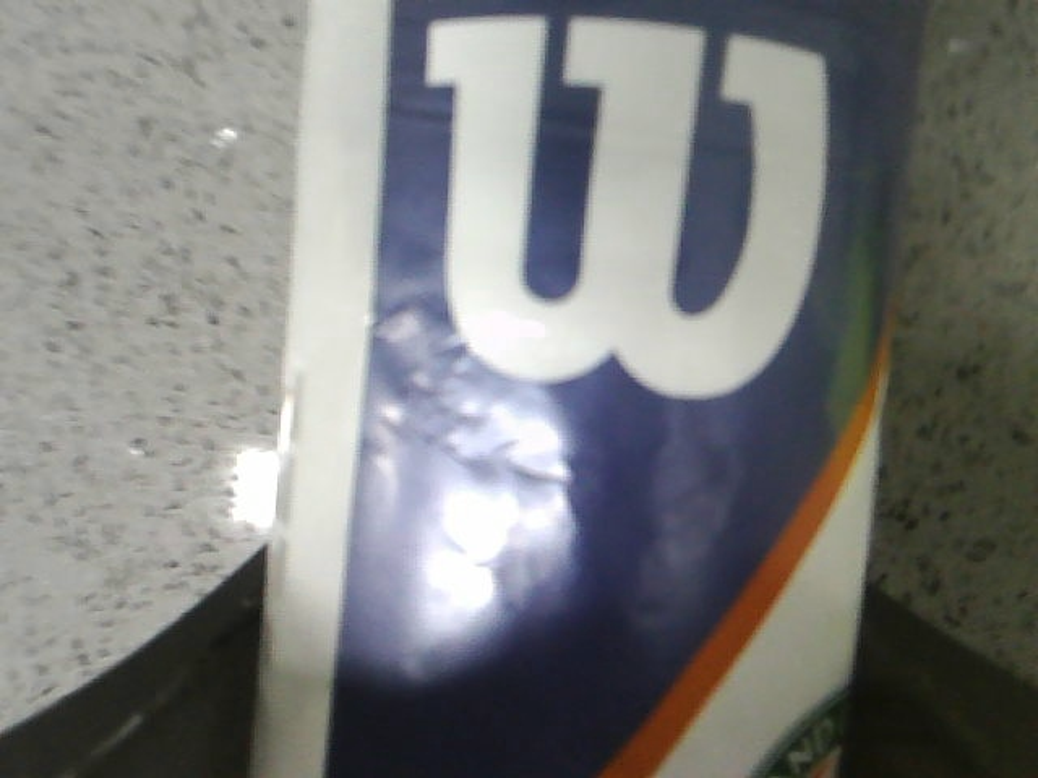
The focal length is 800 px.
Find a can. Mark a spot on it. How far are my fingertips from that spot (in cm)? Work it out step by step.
Where the fingertips would meet: at (534, 589), depth ~ 11.7 cm
Can: at (586, 355), depth ~ 7.4 cm
Forward = object depth - fingertip depth = 7.4 - 11.7 = -4.3 cm
Right of the fingertips ~ 0.4 cm
Down from the fingertips ~ -3.3 cm
Straight-line distance = sqrt(forward**2 + right**2 + down**2) = sqrt((-4.3)**2 + 0.4**2 + (-3.3)**2) = 5.4 cm
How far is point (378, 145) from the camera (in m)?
0.07
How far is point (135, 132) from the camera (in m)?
0.16
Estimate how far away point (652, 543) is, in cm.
7.5
